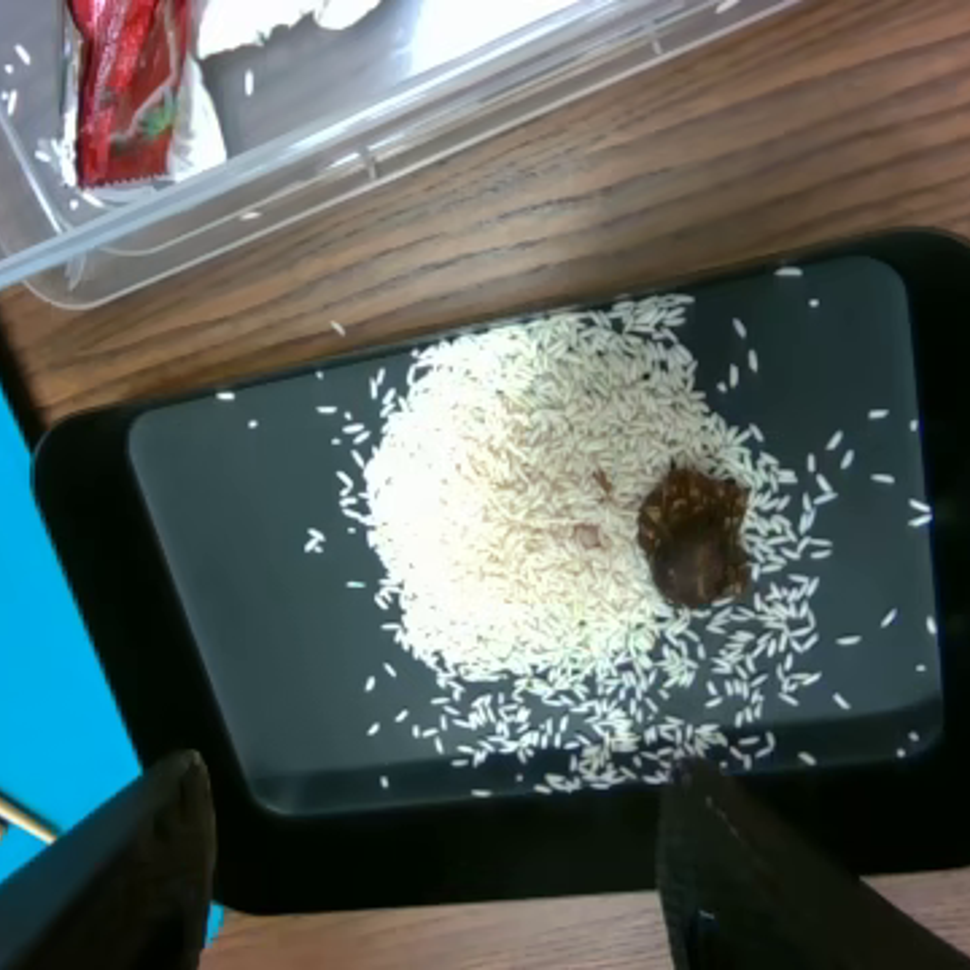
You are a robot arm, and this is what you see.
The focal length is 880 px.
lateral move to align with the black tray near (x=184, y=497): Left: 8.6 cm
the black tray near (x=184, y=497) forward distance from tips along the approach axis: 19.8 cm
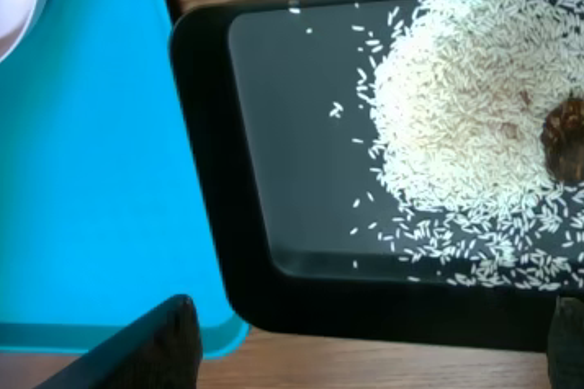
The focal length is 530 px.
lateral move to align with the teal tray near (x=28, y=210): Left: 24.1 cm
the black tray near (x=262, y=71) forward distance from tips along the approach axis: 20.5 cm
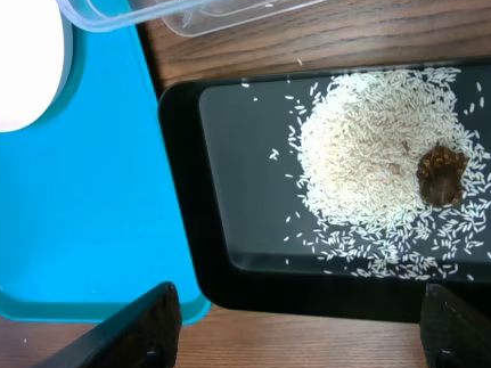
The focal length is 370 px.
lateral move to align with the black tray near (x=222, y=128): Left: 6.1 cm
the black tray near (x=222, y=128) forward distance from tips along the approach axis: 20.4 cm
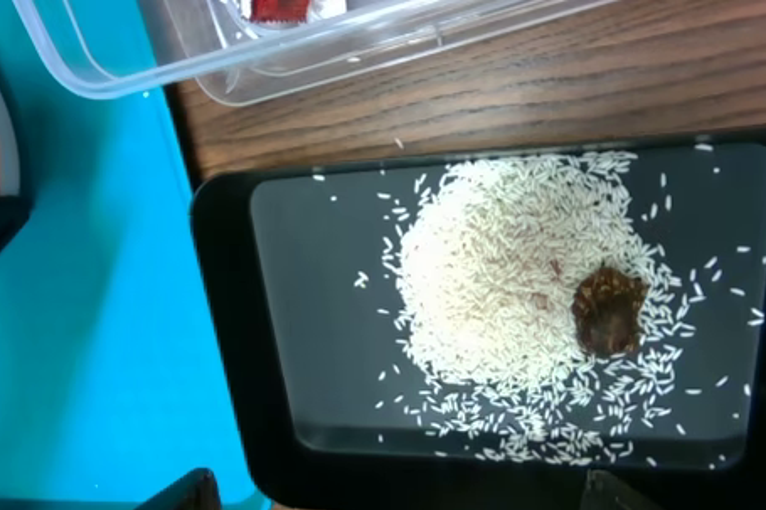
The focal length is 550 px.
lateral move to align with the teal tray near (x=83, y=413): Left: 21.5 cm
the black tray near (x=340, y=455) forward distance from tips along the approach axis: 19.1 cm
